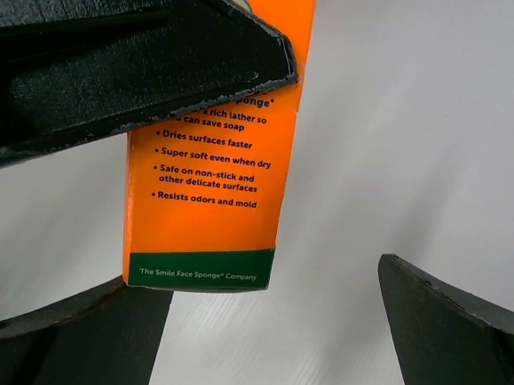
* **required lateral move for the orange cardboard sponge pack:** Left.
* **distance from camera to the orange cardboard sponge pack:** 4 inches.
